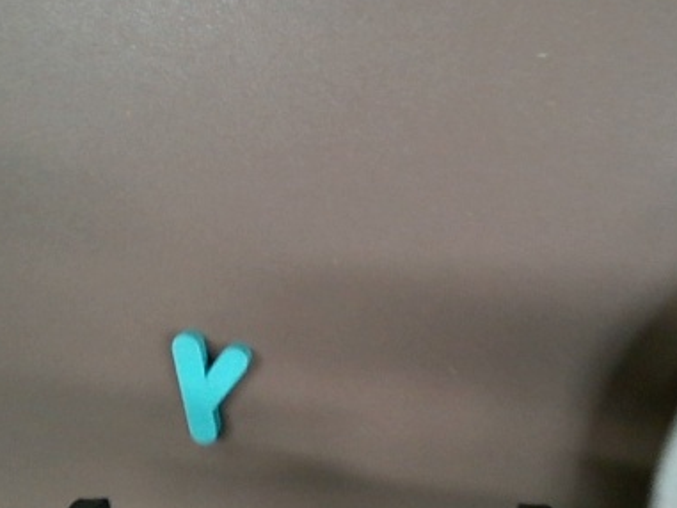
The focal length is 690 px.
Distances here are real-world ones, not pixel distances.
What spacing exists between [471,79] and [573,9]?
0.115ft

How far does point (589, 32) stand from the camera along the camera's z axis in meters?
0.198

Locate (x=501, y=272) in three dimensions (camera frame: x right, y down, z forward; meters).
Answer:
(0.050, 0.006, 0.209)

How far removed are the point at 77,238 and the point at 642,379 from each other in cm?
18.1

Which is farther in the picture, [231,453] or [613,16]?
[231,453]

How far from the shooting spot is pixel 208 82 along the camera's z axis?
0.206m

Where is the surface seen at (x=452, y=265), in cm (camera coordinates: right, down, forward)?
(3.5, 0.4, 21.0)

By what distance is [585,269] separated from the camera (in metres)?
0.207

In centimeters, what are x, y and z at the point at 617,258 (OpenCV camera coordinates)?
(8.5, 0.1, 20.6)

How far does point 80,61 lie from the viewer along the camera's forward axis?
0.680 feet

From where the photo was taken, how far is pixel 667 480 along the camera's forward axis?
19.1 cm

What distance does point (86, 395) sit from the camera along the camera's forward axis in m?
0.222

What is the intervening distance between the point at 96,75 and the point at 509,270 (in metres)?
0.137

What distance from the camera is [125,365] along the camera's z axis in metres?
0.219

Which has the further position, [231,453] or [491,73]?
[231,453]

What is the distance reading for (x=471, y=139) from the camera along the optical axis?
20.4 cm

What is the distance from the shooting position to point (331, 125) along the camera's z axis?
206mm

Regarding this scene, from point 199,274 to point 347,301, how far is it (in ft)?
0.152

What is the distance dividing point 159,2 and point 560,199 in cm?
13.2

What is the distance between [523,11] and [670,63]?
4.6 centimetres
